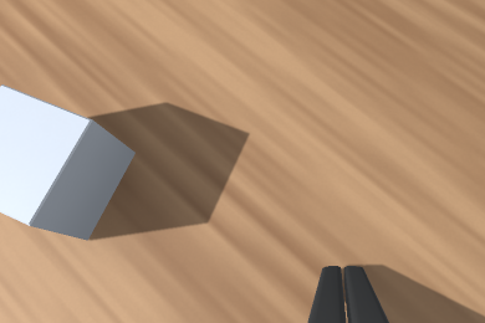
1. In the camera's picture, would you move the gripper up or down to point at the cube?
It's up.
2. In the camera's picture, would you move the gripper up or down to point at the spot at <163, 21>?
It's up.
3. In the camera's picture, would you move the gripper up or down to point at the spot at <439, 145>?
It's up.
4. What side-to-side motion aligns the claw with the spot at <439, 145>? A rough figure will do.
I'd say 31 millimeters to the right.
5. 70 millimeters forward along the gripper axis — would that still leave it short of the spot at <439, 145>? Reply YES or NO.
NO
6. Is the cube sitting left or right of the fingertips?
I'm going with left.
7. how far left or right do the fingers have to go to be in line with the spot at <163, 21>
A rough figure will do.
Something like 61 millimeters to the left.
